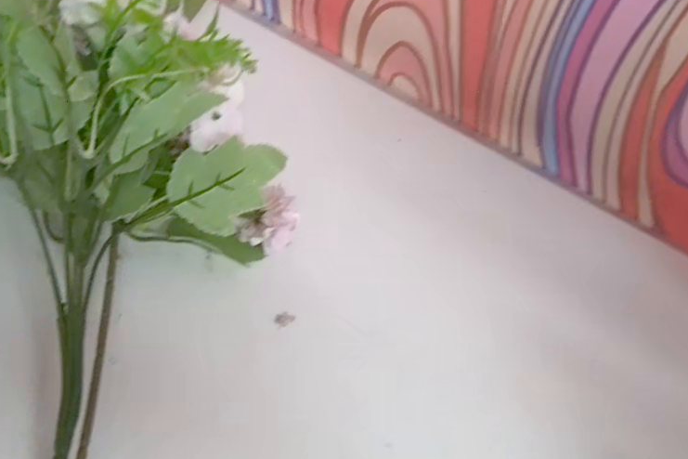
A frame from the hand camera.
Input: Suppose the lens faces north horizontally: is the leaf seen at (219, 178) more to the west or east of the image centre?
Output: west
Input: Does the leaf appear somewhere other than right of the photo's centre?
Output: yes
